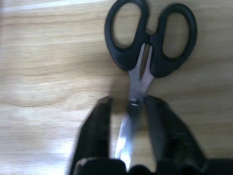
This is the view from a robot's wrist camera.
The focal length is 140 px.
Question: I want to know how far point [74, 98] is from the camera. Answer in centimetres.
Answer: ~12.0 centimetres.

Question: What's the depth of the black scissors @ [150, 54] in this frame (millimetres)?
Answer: ~108 millimetres.

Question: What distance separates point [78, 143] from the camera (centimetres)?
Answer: ~6.9 centimetres.

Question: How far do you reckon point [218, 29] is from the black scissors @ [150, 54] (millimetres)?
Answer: ~53 millimetres.

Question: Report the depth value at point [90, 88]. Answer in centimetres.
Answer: ~11.8 centimetres.

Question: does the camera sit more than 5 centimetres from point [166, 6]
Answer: Yes.

